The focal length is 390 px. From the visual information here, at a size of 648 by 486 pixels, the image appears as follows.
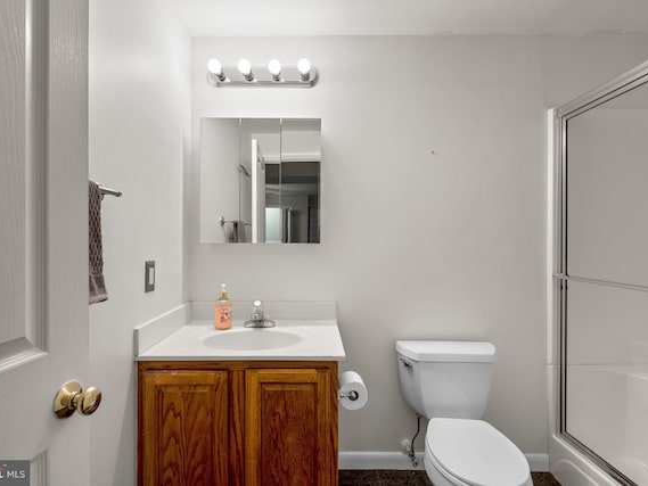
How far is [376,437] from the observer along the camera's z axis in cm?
204

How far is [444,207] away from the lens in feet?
6.75

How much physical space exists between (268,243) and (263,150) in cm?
46

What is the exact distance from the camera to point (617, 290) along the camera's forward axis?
5.61ft

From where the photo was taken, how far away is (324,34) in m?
2.02

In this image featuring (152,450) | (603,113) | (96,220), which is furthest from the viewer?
(603,113)

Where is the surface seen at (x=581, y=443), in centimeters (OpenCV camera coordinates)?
(120, 94, 187)

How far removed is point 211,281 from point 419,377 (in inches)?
44.6

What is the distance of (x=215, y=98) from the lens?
2.04 metres

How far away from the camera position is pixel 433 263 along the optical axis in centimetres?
206

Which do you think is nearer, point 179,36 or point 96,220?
point 96,220

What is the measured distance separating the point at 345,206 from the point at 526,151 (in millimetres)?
974

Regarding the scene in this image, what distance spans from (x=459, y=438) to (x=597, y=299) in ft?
3.00

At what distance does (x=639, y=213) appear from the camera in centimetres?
162

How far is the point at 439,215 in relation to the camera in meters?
2.06

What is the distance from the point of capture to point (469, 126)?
2.06m

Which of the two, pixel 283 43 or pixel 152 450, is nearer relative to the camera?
pixel 152 450

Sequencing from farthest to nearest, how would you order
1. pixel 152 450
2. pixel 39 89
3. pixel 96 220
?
pixel 152 450 > pixel 96 220 > pixel 39 89

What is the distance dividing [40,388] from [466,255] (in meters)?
1.88

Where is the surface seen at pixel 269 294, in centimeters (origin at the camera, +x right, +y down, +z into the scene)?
(-29, 27, 205)

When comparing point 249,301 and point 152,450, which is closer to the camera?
point 152,450

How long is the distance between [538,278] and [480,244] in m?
0.34

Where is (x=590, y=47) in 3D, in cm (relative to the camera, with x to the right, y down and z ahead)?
(137, -101, 206)
